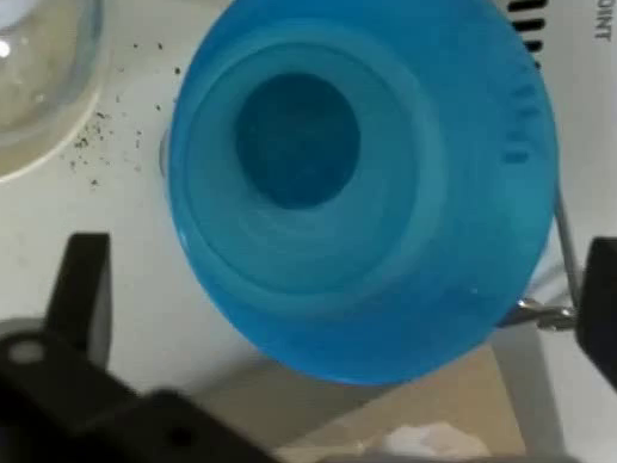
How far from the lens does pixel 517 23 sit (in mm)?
445

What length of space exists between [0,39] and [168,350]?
0.230 meters

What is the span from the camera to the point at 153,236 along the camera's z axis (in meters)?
0.355

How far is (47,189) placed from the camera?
336 mm

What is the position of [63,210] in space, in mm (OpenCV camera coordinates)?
(-97, -8, 339)

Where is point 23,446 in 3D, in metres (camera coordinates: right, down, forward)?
(-0.037, 0.028, 0.111)

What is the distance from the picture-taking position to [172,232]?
1.178 feet

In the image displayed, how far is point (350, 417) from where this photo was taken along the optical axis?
1.004 ft

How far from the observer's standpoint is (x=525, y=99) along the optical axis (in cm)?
26.7

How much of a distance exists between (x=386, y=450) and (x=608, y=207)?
0.556 feet

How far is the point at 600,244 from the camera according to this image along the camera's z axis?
164 mm

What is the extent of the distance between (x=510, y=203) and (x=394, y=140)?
0.132 ft

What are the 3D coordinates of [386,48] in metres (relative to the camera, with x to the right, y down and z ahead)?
(0.023, -0.057, 0.275)

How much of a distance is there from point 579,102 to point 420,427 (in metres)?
0.185

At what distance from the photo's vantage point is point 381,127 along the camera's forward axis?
0.285m

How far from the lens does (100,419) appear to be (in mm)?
94

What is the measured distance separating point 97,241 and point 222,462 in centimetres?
7.0

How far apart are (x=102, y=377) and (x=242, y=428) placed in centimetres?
22.1
